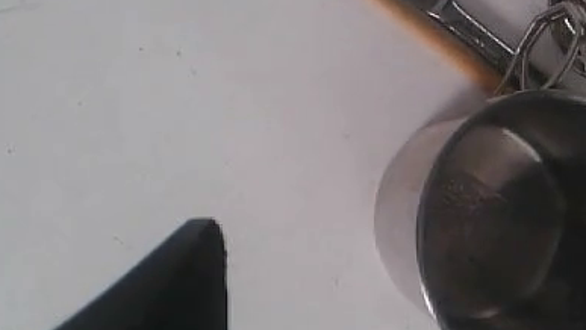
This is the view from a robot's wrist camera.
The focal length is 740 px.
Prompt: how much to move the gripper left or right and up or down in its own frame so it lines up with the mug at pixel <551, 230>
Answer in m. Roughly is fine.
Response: 0.06 m to the right, then 0.09 m down

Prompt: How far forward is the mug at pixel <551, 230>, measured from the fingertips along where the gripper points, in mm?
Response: 146 mm

